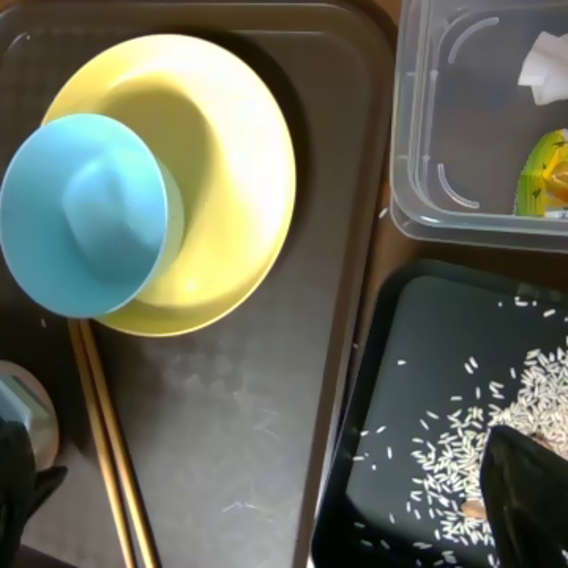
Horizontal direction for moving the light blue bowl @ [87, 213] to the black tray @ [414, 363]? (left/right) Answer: Right
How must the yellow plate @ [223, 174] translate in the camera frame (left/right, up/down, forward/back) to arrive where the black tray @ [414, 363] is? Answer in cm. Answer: 11.0 centimeters to the right, 11.3 centimeters down, 2.8 centimeters back
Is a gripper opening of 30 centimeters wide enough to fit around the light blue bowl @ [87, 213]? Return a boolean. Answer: True
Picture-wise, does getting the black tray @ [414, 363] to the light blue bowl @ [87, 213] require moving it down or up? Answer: Up
